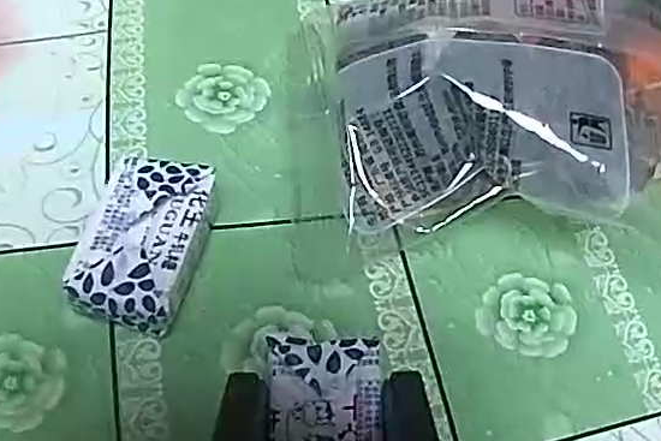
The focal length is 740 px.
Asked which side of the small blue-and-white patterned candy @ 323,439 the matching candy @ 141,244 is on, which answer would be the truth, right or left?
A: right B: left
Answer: B: left
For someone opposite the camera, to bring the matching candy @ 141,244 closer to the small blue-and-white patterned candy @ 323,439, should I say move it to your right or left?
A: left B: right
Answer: A: left
